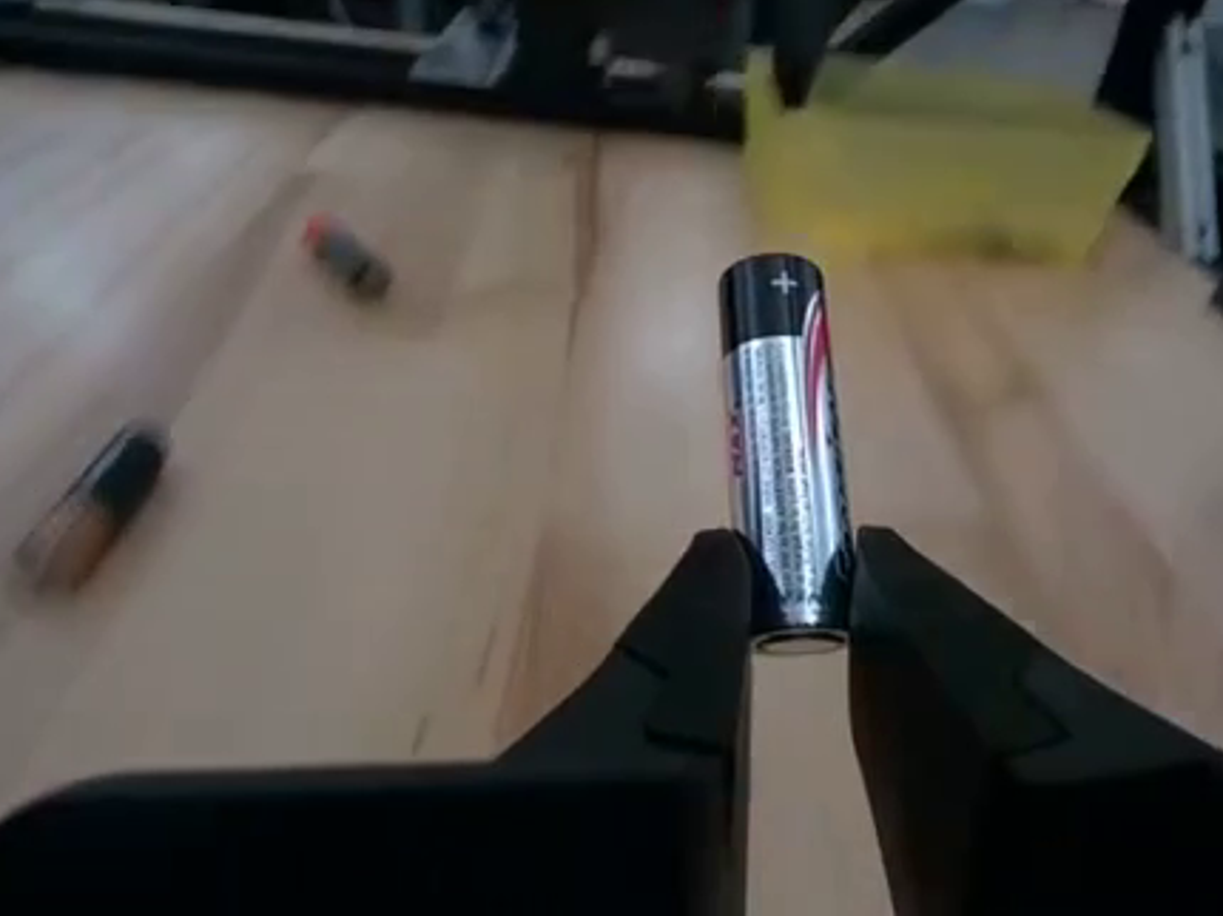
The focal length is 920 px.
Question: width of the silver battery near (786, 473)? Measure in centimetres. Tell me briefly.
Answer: The estimated width of the silver battery near (786, 473) is 1.2 centimetres.

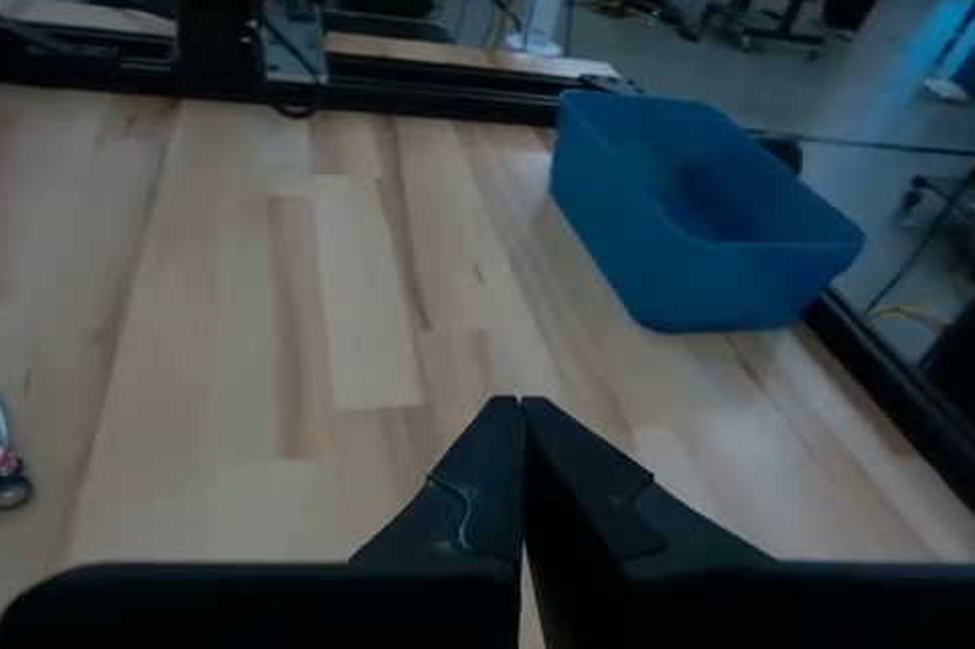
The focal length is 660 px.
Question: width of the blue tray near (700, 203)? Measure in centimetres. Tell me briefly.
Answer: The estimated width of the blue tray near (700, 203) is 19.3 centimetres.

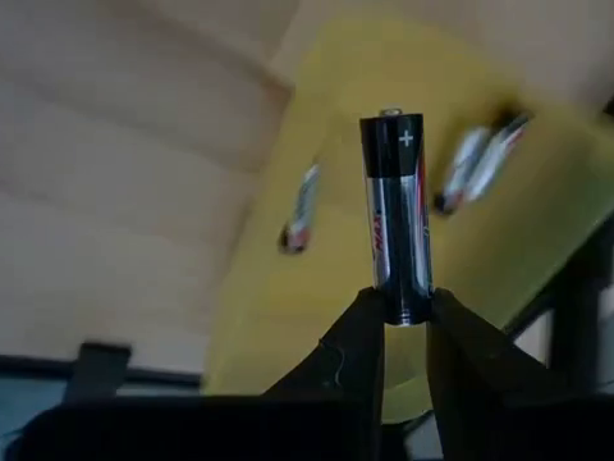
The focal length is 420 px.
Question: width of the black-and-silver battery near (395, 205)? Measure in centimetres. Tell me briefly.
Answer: The estimated width of the black-and-silver battery near (395, 205) is 1.3 centimetres.

